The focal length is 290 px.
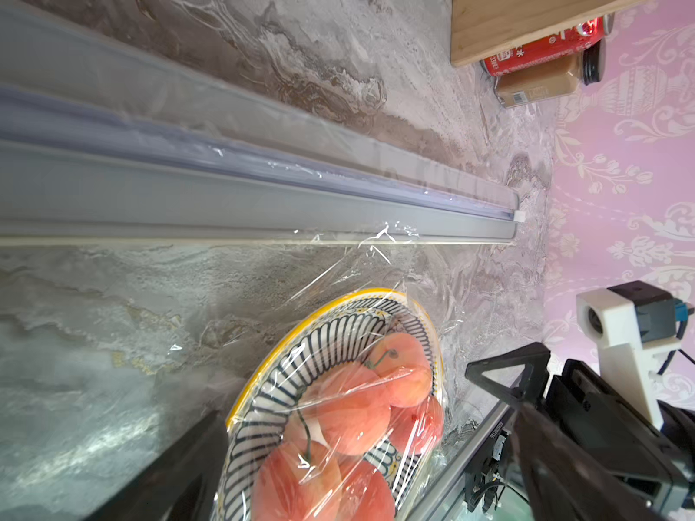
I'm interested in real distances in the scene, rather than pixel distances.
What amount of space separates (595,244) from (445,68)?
545 mm

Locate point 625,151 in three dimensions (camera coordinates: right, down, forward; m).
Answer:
(0.545, -0.200, 0.524)

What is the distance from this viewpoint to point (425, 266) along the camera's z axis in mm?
292

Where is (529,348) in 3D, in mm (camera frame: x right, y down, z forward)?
(177, 80, 271)

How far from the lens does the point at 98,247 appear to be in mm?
132

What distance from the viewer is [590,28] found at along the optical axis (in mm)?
245

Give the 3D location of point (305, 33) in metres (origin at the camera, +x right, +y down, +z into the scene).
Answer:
(-0.025, -0.131, 0.181)

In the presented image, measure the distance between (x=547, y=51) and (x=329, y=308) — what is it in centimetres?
32.7

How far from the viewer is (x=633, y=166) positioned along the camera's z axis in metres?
0.52

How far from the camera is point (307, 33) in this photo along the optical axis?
18.2 centimetres

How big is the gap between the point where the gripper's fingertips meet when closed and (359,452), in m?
0.11

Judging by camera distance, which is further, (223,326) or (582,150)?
(582,150)

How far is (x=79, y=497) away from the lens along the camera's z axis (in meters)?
0.14

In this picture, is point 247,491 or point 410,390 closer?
point 247,491

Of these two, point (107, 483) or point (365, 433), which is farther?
point (365, 433)

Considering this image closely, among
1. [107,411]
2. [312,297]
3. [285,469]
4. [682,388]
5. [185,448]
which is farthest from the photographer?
[682,388]

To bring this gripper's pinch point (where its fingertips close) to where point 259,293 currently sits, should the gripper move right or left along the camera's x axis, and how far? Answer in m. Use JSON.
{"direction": "left", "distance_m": 0.060}

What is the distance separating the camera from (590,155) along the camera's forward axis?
56.6 cm

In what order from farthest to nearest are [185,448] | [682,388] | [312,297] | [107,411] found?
[682,388] → [312,297] → [107,411] → [185,448]

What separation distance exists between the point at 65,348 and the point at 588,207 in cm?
78.5

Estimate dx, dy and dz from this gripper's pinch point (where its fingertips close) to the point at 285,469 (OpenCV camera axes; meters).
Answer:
(-0.042, 0.058, 0.070)

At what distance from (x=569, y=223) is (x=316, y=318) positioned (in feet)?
2.25

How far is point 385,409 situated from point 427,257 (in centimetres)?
14.8

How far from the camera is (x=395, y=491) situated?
0.23 meters

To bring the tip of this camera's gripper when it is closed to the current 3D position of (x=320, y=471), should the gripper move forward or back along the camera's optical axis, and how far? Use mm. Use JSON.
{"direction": "forward", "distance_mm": 72}

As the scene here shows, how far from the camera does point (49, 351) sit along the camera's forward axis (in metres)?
0.13

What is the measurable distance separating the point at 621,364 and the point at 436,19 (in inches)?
12.28
